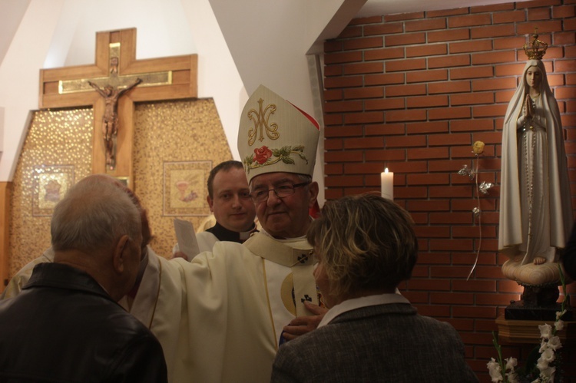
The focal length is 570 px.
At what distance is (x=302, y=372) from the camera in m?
1.08

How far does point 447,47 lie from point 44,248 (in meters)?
6.63

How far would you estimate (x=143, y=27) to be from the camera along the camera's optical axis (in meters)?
8.45

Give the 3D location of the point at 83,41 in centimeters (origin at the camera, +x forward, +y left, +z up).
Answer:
(888, 321, 235)

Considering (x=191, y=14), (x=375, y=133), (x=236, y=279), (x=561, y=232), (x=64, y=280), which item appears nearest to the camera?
(x=64, y=280)

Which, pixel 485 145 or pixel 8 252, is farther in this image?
pixel 8 252

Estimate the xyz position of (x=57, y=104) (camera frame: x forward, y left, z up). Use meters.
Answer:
(8.38, 3.40, 1.28)

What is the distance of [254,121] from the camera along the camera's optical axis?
2.29m

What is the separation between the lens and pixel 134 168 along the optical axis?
8.09 meters

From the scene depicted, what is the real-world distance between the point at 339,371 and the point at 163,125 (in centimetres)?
727

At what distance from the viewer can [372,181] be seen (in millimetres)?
4352

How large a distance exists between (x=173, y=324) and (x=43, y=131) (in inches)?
298

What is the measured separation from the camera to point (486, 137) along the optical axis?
4184mm

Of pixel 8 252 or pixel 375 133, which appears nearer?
pixel 375 133

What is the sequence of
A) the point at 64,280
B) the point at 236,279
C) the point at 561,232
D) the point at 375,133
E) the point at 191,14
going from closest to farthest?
1. the point at 64,280
2. the point at 236,279
3. the point at 561,232
4. the point at 375,133
5. the point at 191,14

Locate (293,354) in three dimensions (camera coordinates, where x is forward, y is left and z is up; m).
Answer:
(1.10, -0.01, -0.32)

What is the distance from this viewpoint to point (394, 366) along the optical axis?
1107 millimetres

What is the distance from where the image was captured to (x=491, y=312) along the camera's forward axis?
409 centimetres

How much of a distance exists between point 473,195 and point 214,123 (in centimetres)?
440

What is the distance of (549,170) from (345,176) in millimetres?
1437

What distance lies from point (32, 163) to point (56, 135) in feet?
2.01

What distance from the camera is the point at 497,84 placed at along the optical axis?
13.7 feet

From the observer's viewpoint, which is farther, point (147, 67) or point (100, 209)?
point (147, 67)
